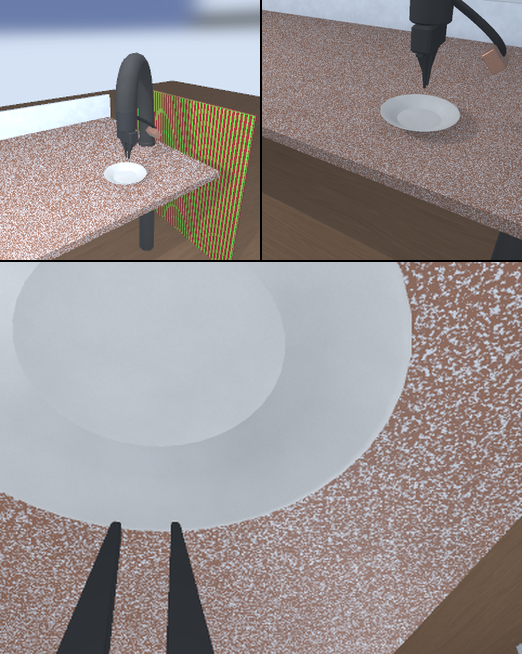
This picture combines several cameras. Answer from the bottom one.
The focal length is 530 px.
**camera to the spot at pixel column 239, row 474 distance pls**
Its depth is about 223mm.

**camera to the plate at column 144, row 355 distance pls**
Its depth is about 183mm.

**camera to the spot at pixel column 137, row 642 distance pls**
Its depth is about 388mm.

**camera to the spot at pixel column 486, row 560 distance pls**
Its depth is about 1747mm.

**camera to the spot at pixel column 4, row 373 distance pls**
Its depth is about 181mm.

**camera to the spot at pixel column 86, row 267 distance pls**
Its depth is about 156mm.

